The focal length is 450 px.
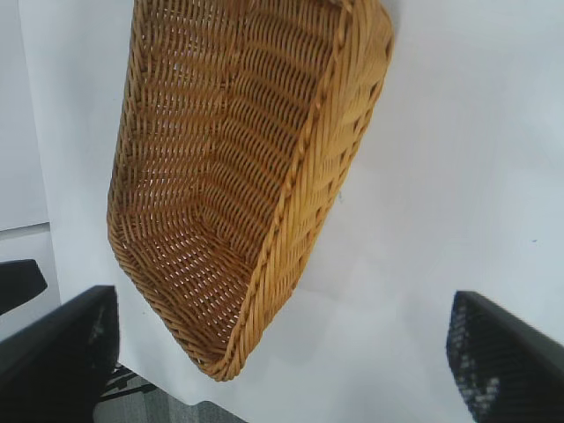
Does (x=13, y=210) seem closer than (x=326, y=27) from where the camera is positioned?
No

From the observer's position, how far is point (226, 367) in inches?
11.02

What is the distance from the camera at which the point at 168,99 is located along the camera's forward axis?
1.169ft

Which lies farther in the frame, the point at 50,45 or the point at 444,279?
the point at 50,45

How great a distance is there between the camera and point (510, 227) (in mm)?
249

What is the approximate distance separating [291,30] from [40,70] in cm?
46.3

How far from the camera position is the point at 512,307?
9.99 inches

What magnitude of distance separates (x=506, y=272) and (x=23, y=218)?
2.265 ft

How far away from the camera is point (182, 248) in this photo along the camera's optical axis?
38.9 cm

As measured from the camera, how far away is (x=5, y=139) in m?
0.666

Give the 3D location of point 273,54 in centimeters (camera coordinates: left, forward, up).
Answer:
(0.8, 34.0, 11.1)

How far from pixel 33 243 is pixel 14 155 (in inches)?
5.50

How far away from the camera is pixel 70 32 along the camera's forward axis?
22.12 inches

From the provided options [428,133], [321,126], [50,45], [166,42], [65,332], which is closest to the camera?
[65,332]

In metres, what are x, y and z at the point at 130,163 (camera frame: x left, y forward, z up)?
(0.123, 0.363, 0.030)

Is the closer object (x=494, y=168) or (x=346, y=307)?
(x=494, y=168)

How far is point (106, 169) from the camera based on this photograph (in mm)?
545

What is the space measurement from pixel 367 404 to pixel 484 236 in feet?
0.510

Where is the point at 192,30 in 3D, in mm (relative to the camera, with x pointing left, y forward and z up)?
(69, 341, 128)

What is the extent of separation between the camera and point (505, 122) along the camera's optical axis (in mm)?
245

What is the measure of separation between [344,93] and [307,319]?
0.206 meters

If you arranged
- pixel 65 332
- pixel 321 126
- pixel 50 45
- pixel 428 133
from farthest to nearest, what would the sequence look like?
pixel 50 45
pixel 428 133
pixel 321 126
pixel 65 332

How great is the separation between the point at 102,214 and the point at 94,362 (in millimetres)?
493
